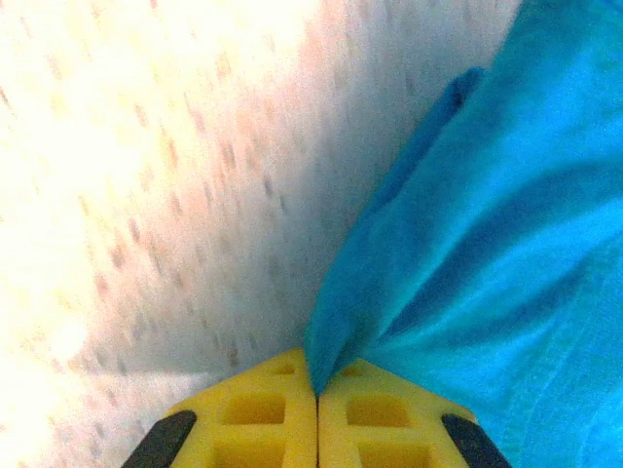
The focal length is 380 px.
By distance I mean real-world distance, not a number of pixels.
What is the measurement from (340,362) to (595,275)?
0.085 meters

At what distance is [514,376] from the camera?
114mm

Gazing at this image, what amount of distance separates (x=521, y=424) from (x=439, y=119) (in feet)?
0.329

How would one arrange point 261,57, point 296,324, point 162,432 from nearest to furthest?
1. point 162,432
2. point 261,57
3. point 296,324

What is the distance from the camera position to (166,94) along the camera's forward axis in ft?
0.247

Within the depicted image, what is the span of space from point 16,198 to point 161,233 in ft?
0.091

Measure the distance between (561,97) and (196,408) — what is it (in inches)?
3.98

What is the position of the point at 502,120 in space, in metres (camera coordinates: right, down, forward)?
(0.042, -0.025, 0.083)

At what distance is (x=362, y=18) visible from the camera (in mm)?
80

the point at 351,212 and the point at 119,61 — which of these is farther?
the point at 351,212

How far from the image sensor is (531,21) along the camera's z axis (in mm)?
82

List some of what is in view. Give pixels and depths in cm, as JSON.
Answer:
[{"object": "blue t-shirt", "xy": [487, 214], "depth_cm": 9.4}]

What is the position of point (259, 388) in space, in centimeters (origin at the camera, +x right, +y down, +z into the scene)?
(-1.0, 2.9, 7.1)

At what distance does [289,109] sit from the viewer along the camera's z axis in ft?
0.270

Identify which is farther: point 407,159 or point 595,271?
point 595,271

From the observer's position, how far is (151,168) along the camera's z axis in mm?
79

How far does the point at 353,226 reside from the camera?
0.092 metres

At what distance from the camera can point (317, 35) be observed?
7.9cm
